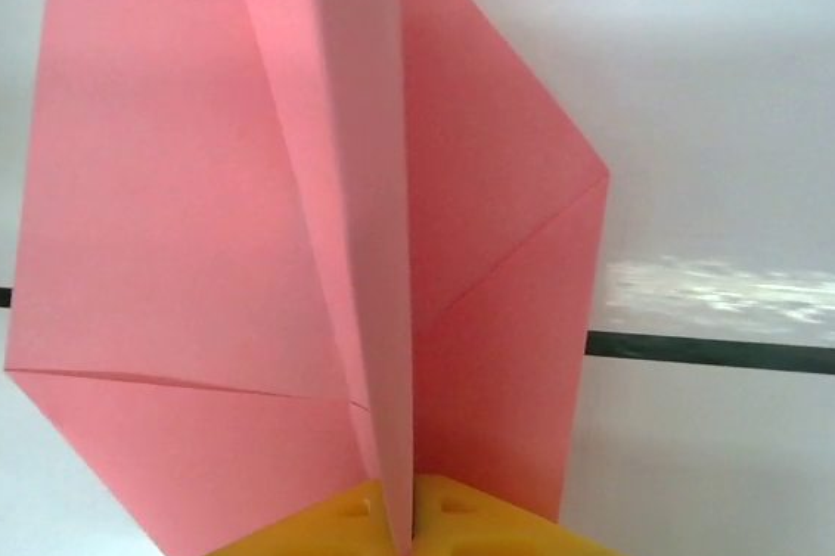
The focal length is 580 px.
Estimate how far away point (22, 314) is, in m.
0.11
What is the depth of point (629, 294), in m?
0.09
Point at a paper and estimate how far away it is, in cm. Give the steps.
Location: (310, 193)
Endpoints: (22, 220), (591, 282)
Size in pixels = √((591 - 22)² + (282 - 220)²) = 572 px
True size ≈ 10.4 cm
Depth = focal length · true size / size in pixels = 580 · 10.4 / 572 = 10.5 cm
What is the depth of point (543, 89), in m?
0.09
